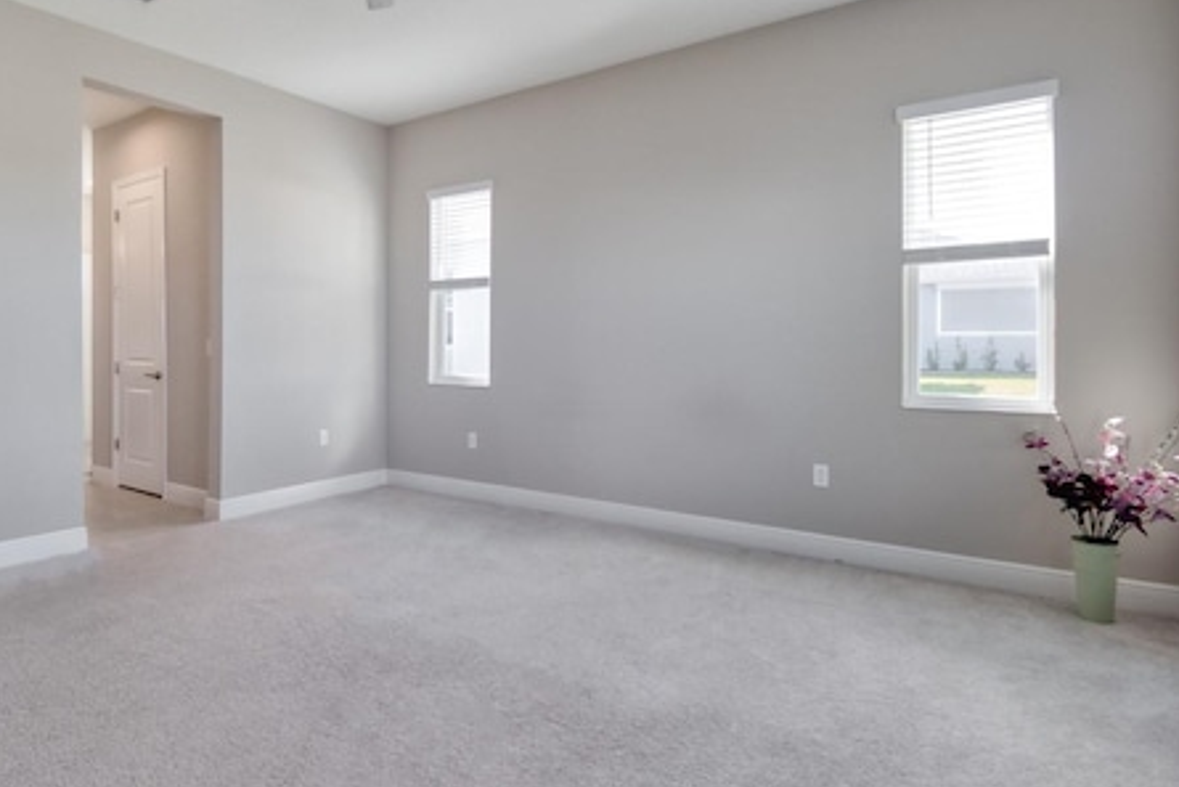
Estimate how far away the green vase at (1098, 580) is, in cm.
306.8
